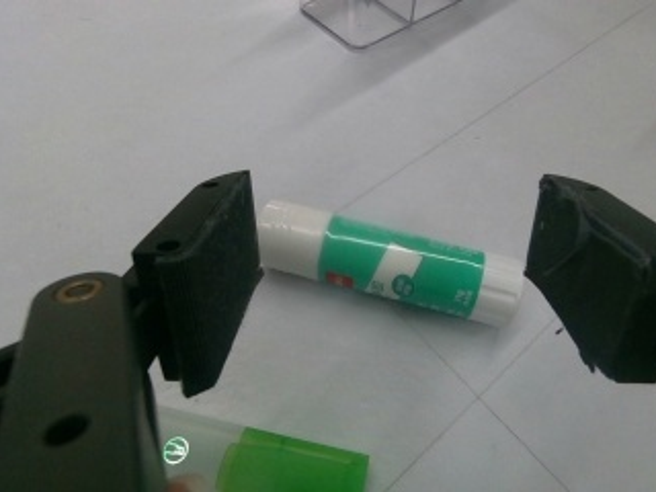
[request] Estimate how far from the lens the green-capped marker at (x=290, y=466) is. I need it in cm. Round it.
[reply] 13 centimetres
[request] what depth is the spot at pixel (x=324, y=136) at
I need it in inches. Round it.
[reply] 9 inches
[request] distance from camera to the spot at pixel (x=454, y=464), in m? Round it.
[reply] 0.14 metres
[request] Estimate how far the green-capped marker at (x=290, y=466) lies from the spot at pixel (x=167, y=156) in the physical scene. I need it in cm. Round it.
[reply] 15 centimetres
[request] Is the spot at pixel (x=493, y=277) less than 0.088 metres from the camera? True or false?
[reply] false
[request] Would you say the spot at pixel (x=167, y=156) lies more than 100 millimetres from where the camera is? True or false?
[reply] true
